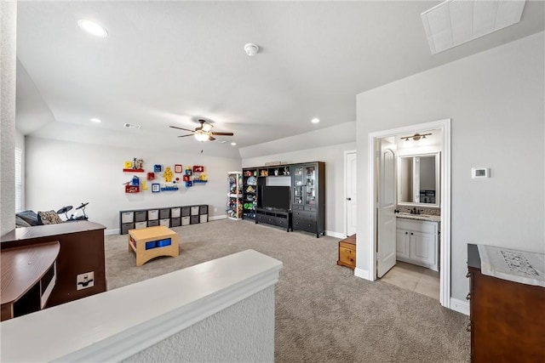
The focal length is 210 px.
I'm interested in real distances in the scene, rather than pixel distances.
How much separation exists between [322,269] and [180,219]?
4.59 meters

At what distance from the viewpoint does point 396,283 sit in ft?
8.95

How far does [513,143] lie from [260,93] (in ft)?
8.81

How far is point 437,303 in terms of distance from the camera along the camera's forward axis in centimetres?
227

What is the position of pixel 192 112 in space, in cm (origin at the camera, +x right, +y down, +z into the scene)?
(-137, -119, 365)

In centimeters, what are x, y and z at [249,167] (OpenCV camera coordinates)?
(-76, -46, 711)

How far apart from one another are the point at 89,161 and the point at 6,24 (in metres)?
4.81

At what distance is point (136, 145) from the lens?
5.61 m

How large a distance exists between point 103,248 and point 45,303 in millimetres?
444

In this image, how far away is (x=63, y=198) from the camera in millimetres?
4730

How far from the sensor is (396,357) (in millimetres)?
1626

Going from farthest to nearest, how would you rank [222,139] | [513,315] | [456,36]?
[222,139] > [456,36] > [513,315]

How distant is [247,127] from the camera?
15.5 ft

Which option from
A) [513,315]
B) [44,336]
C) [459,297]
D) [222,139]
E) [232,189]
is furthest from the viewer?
[232,189]

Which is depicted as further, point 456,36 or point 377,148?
point 377,148

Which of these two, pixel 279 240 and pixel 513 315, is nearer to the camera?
pixel 513 315

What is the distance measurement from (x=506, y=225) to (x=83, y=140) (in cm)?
728

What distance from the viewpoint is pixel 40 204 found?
449 centimetres

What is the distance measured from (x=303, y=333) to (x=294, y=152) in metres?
4.77

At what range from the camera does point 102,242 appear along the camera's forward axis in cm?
168

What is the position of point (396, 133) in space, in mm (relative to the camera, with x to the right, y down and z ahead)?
(1486, -572, 2543)

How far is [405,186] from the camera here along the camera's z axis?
3801 mm

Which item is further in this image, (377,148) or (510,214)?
(377,148)
